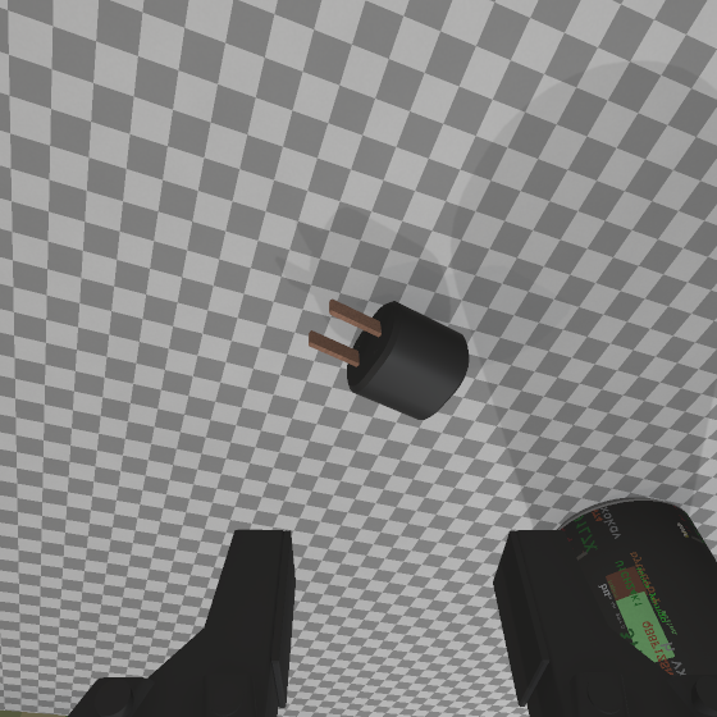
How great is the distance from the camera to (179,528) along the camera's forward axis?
0.791ft

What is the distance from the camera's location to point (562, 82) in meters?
0.14

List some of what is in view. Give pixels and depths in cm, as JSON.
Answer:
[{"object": "plug", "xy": [400, 357], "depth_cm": 15.8}, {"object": "can", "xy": [651, 579], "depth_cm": 20.9}]

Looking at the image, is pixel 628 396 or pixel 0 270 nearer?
pixel 0 270

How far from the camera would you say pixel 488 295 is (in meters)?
0.18

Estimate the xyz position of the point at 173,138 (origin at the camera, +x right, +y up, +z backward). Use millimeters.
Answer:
(-47, 56, -143)

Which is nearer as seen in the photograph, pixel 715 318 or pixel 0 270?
pixel 0 270

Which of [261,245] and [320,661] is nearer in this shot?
[261,245]

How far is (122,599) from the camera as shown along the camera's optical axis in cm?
27.4

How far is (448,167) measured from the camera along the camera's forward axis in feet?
0.49

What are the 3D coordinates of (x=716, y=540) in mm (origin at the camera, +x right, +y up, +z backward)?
(168, -86, -265)

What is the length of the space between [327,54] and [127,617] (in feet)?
0.90

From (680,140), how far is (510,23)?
0.06 metres

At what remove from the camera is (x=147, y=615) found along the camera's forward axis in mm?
283

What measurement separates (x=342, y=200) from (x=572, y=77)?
0.07 m

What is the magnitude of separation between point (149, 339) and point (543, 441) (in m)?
0.15

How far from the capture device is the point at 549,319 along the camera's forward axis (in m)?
0.18

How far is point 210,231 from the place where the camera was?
0.16 meters
